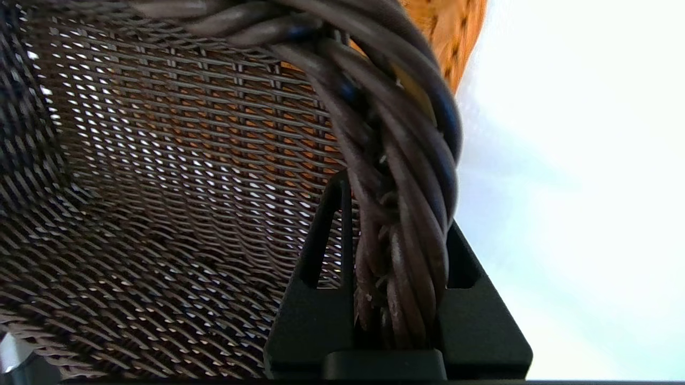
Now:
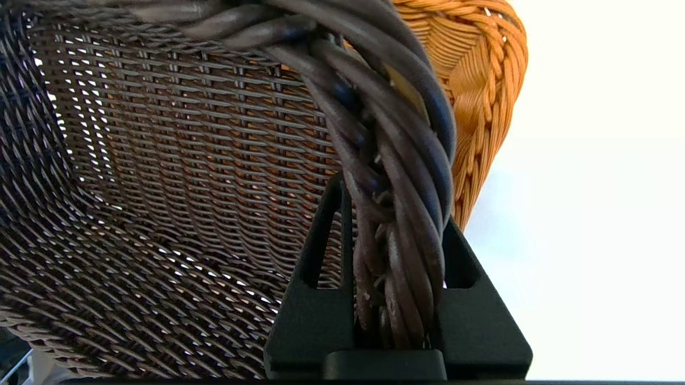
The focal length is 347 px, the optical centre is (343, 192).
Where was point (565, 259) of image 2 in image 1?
[533, 173]
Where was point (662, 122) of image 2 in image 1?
[617, 39]
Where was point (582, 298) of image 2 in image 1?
[548, 207]
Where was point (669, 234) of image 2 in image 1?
[620, 142]
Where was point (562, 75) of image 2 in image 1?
[531, 0]
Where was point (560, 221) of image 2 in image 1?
[529, 138]
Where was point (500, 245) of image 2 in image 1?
[477, 164]
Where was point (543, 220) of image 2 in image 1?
[515, 138]
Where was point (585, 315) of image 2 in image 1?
[550, 222]
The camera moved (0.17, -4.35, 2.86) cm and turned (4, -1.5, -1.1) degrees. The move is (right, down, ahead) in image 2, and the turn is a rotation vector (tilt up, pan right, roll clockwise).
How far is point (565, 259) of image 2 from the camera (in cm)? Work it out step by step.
Match in image 1: (533, 173)
Lens distortion: small
Corrected for the turn = (533, 173) rotated by (-4, 1.5, 1.1) degrees = (545, 201)
Parallax in y = 201 - 259 = -58 px
Pixels from centre = 201 - 192 = 9 px
Depth = (focal length × move down - pixels from centre × move ahead) / parallax = (347 × (-4.35) - 9 × 2.86) / (-58) = (-1509.45 - 25.74) / (-58) = -1535.19 / (-58) = 26.5 cm
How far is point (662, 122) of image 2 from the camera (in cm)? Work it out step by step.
Match in image 1: (617, 39)
Lens distortion: small
Corrected for the turn = (617, 39) rotated by (-4, 1.5, 1.1) degrees = (627, 70)
Parallax in y = 70 - 122 = -52 px
Pixels from centre = 70 - 192 = -122 px
Depth = (focal length × move down - pixels from centre × move ahead) / parallax = (347 × (-4.35) - (-122) × 2.86) / (-52) = (-1509.45 - (-348.92)) / (-52) = -1160.53 / (-52) = 22.3 cm
